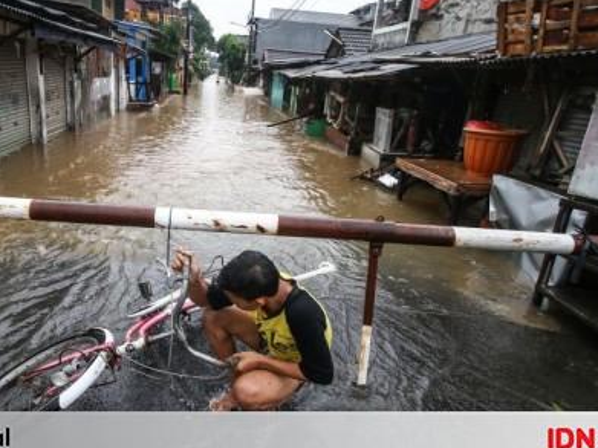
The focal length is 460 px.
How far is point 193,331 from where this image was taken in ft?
12.9

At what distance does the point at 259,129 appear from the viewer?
1997cm

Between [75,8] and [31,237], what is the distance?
35.5ft

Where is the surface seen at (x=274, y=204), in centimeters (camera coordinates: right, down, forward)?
(-48, -38, 876)

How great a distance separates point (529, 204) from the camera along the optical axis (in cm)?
643

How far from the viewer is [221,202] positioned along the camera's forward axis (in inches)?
332

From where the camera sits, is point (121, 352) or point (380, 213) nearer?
point (121, 352)

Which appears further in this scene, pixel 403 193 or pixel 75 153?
pixel 75 153

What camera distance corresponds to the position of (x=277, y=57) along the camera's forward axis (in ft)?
139

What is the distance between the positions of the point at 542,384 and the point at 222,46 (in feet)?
255

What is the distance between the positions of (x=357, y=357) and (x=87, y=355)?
7.16 ft

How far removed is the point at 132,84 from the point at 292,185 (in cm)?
1967

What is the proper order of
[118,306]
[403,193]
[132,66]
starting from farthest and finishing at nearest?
[132,66] → [403,193] → [118,306]

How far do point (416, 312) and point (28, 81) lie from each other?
11795 millimetres

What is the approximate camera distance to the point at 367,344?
3040 millimetres

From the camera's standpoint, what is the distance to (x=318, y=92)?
71.1 feet

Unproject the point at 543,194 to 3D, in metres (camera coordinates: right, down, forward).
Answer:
(2.99, -0.36, 6.20)

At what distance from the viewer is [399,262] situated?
629 cm

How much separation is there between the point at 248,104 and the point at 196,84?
2559cm

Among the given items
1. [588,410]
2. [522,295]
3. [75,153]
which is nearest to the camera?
[588,410]

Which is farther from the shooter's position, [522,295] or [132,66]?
[132,66]

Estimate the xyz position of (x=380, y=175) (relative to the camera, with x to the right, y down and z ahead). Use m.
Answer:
(1.81, -1.12, 10.94)

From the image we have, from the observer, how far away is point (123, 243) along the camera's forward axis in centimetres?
589
